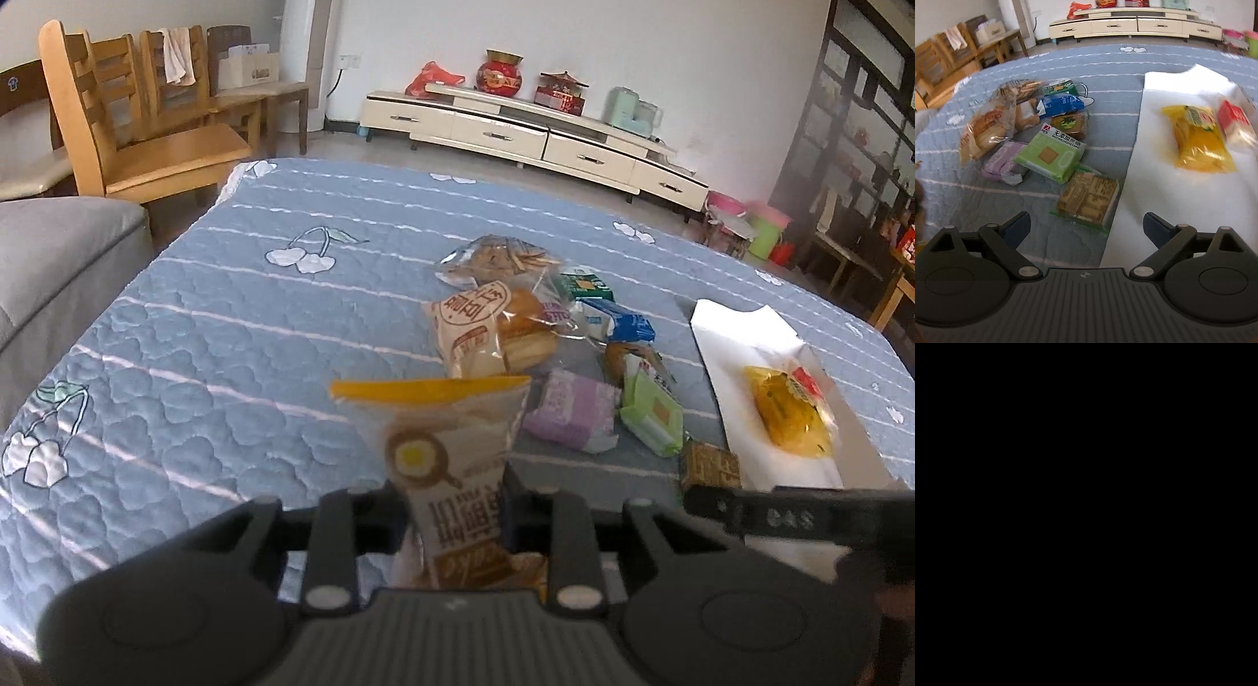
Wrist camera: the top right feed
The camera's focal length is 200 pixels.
What's the straight distance from the cracker pack at 1089,196 over to point 1107,9 in millimetres? Leave out the unit. 2418
How far is point 1037,248 located from point 1022,131 in millimetres? Leave out the unit. 152
Does the gap between the lens and the cracker pack at 1089,196 exceed 310 mm? (yes/no) No.
What is the distance between the camera and point 1229,31 in millimetres? Leave out the unit. 1444
